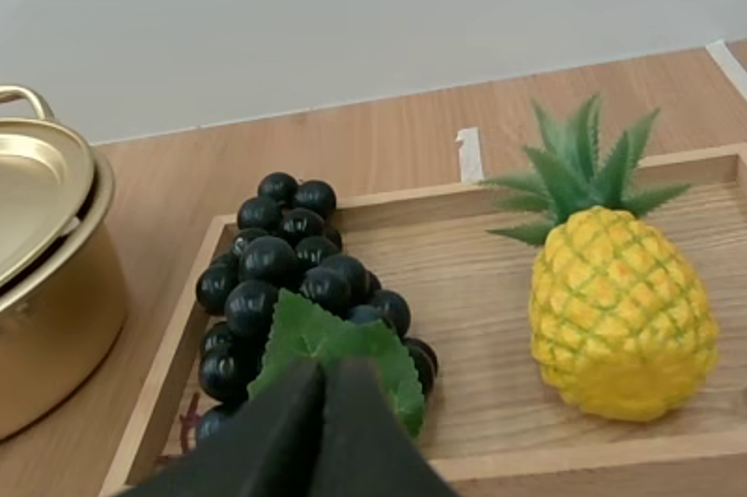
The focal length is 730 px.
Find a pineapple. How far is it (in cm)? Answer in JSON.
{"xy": [624, 329], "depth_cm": 20.9}
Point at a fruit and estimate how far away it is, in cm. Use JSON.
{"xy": [260, 212], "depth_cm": 32.2}
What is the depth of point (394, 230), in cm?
35.6
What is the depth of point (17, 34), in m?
0.473
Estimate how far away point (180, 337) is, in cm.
29.8
